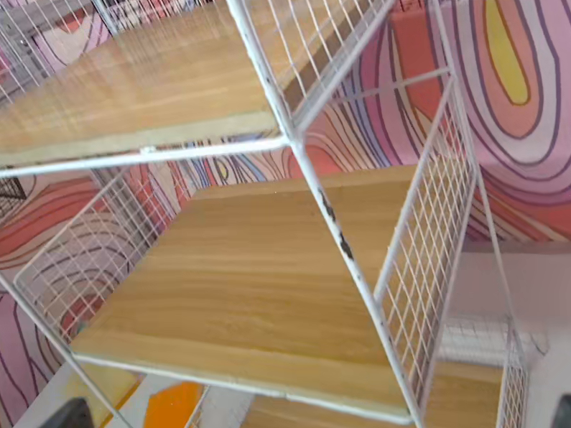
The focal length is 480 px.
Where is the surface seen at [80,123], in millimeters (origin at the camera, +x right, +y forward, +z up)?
(-103, 246, 44)

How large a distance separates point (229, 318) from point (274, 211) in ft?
0.355

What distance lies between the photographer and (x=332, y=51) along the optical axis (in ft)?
0.601

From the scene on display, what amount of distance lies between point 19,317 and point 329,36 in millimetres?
840

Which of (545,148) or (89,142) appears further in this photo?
(545,148)

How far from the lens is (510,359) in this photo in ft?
1.401

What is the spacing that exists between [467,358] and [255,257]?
0.274m

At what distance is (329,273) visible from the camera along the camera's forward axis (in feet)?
1.107

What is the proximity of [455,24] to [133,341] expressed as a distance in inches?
16.77

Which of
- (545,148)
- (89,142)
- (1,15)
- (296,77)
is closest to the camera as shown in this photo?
(296,77)

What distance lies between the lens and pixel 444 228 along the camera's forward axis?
0.310 metres

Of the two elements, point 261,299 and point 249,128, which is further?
point 261,299

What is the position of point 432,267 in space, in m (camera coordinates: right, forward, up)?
(0.088, 0.289, -0.029)

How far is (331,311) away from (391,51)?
0.355m

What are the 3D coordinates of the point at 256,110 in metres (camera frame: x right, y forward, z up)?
(-0.010, 0.166, 0.034)

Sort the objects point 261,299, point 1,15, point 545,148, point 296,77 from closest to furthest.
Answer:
point 296,77 < point 261,299 < point 545,148 < point 1,15

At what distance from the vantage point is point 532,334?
1.699ft

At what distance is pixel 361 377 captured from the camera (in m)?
0.266

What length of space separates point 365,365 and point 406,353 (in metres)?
0.030

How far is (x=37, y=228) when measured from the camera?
0.877 m

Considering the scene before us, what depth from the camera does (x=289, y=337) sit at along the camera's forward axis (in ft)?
1.017

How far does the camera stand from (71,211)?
3.040 ft
